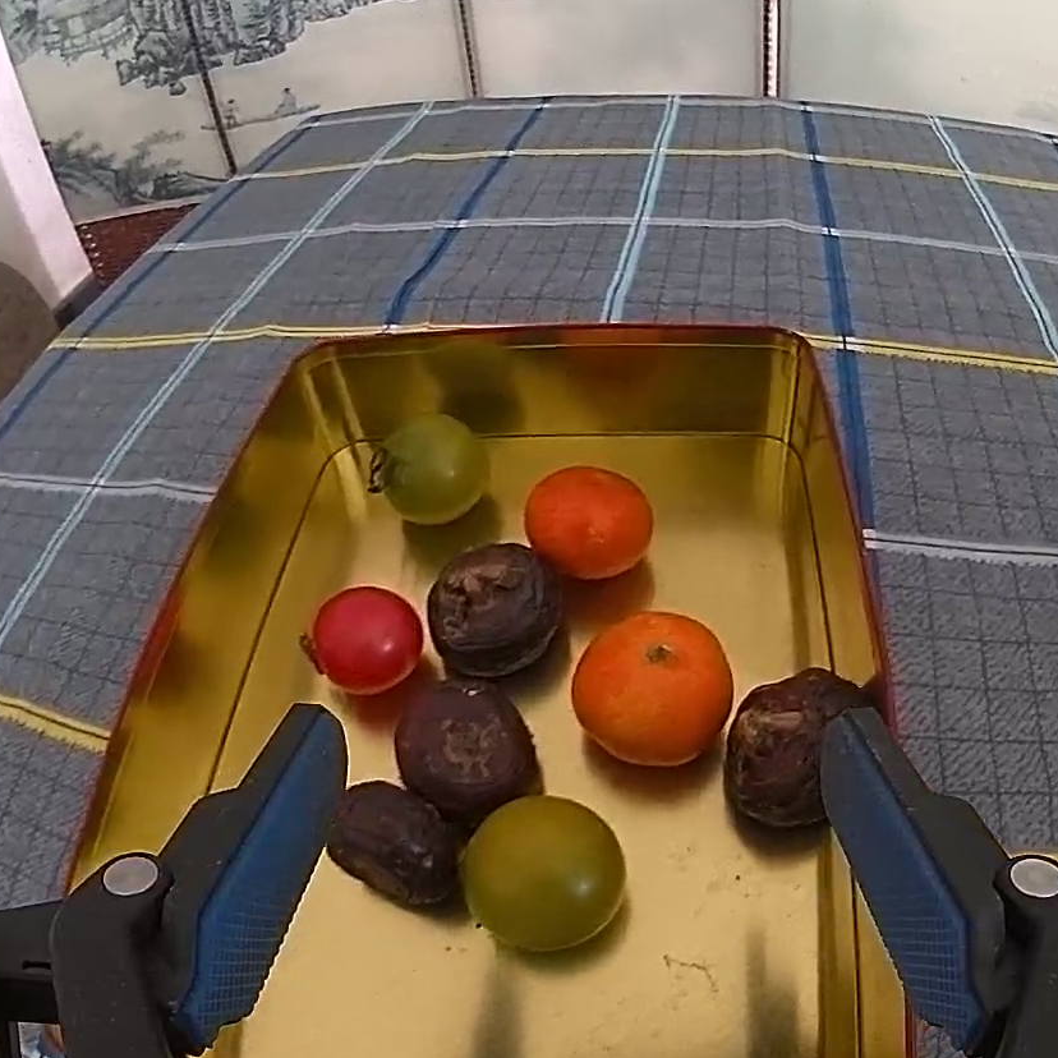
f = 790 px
[request] If the green tomato located at <544, 866> were moved halfway toward the red cherry tomato located at <367, 630>, would it then be right of the red cherry tomato located at <367, 630> in the camera's view?
[reply] yes
[request] Is the red cherry tomato located at <367, 630> closer to the image's left edge than to its right edge?
[reply] yes
[request] To set a cup down as far from the gold tin tray located at <721, 1045> as possible, which side of the image should it go on, right or left?
[reply] left
